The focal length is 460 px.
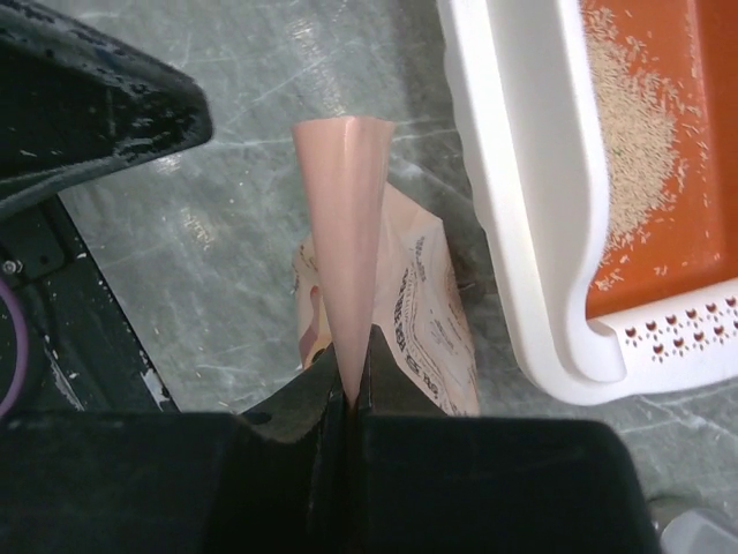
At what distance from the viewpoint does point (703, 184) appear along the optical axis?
408 mm

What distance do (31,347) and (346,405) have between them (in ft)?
1.251

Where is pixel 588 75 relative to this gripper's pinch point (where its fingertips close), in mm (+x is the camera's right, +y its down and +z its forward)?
(107, -115, 68)

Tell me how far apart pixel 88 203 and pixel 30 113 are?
0.329m

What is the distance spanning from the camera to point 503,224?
0.280m

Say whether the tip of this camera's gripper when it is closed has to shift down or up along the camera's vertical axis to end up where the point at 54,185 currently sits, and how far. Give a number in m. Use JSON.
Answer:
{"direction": "up", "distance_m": 0.035}

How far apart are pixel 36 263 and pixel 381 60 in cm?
31.1

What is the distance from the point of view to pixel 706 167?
40.6cm

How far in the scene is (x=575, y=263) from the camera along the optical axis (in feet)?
0.826

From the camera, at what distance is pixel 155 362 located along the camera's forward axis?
372 millimetres

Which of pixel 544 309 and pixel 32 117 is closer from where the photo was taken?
pixel 32 117

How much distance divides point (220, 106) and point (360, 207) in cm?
31.5

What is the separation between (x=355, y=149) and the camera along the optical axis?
0.269ft

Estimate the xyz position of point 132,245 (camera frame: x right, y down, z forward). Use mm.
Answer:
(-195, -23, 358)

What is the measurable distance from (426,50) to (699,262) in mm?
315

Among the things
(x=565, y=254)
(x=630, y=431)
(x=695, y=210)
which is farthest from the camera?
(x=630, y=431)

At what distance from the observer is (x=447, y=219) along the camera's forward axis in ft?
1.277

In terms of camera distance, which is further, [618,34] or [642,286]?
[642,286]

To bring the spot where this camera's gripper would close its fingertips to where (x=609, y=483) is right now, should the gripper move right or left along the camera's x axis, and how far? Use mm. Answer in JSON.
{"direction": "right", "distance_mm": 21}

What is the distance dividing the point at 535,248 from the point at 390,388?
0.221 m

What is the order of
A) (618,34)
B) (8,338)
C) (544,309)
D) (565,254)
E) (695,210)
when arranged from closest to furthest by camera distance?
1. (565,254)
2. (544,309)
3. (8,338)
4. (618,34)
5. (695,210)

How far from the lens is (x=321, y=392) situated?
0.086m

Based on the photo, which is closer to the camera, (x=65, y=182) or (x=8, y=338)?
(x=65, y=182)

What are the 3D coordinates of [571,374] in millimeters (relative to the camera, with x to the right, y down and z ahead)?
(127, 66, 296)

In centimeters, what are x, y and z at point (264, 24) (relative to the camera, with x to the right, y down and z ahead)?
(-8.8, -19.4, 35.0)

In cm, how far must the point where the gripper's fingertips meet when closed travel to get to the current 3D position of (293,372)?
25.7

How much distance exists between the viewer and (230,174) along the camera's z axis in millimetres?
361
